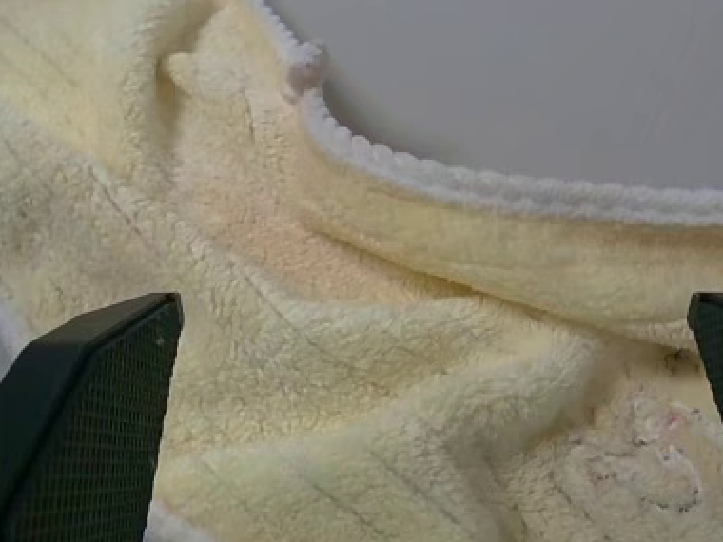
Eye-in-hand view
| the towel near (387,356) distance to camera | 0.203m |
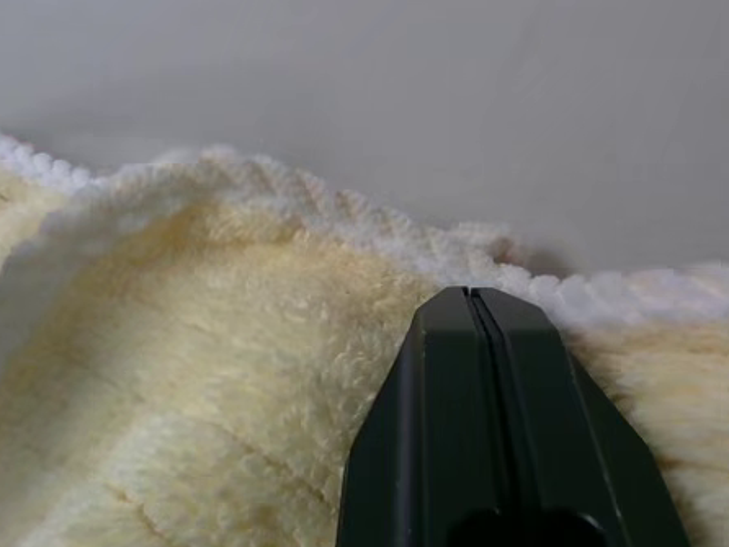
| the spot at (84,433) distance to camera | 0.095m |
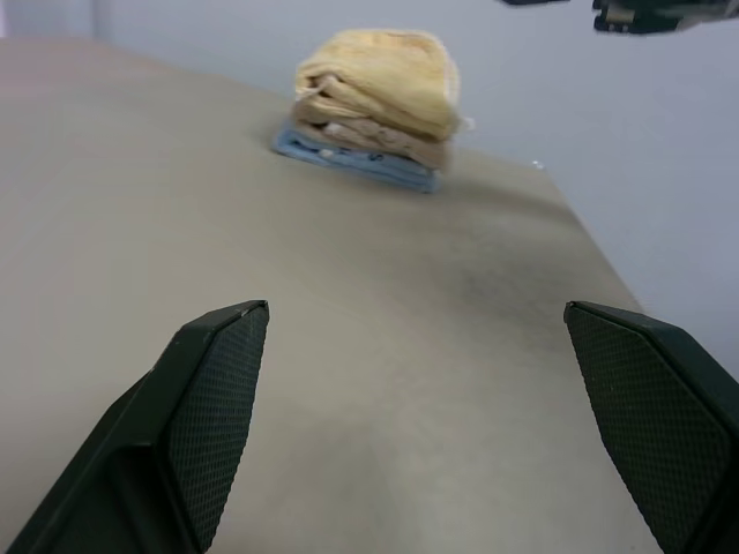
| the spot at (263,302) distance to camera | 0.103m |
